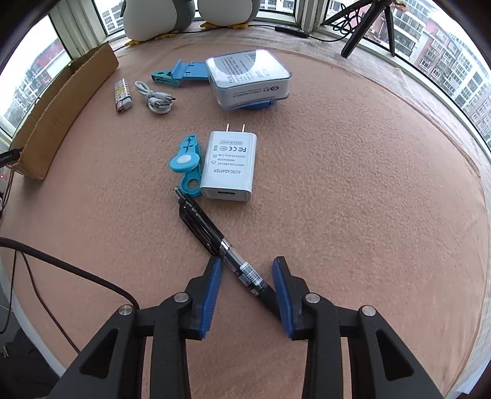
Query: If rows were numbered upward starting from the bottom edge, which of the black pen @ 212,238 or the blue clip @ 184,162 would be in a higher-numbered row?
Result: The blue clip.
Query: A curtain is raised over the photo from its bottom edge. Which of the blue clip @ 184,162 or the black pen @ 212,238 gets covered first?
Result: The black pen.
